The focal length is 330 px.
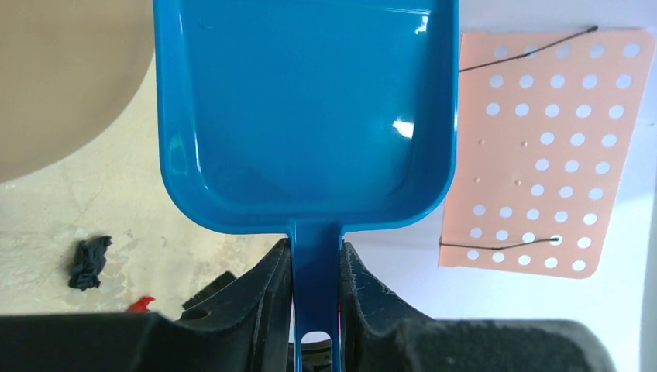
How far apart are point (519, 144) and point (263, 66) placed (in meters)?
0.502

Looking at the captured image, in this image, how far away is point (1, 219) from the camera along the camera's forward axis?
334 mm

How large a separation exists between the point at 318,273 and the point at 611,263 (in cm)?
84.4

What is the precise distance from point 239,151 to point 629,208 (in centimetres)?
76.5

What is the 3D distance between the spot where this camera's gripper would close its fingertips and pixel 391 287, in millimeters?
808

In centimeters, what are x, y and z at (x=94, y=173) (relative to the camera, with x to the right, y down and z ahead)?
(-30.5, -2.0, 41.9)

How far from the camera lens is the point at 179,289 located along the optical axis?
23.00 inches

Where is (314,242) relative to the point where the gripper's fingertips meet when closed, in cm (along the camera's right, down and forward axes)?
(0.1, -0.3, -1.8)

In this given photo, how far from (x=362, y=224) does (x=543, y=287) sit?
85.0 centimetres

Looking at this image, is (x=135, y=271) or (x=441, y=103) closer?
(x=441, y=103)

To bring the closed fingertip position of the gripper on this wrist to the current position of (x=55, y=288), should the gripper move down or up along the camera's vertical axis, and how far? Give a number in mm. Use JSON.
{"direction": "down", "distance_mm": 93}

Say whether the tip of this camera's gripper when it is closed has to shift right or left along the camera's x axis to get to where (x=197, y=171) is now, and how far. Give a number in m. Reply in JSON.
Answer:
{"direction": "left", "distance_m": 0.050}

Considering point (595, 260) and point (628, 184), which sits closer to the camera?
point (595, 260)

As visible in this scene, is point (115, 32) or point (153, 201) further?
point (153, 201)

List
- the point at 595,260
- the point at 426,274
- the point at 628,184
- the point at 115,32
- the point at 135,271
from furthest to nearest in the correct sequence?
the point at 426,274
the point at 628,184
the point at 595,260
the point at 135,271
the point at 115,32

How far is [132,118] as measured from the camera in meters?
0.466

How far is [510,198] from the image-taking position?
55.0 centimetres

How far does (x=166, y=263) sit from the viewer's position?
55.2cm

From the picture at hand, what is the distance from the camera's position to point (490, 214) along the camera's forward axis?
1.856 ft

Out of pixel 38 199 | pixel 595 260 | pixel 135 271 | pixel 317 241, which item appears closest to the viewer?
pixel 317 241

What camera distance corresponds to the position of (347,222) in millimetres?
133

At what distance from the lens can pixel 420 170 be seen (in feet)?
0.495

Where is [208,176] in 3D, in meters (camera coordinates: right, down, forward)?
(-0.053, -0.005, 0.142)

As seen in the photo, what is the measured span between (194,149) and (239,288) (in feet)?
0.248

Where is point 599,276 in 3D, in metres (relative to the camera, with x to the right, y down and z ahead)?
(0.562, 0.185, 0.697)

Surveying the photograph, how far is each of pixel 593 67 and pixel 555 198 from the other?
0.661 ft

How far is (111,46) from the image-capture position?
0.201 metres
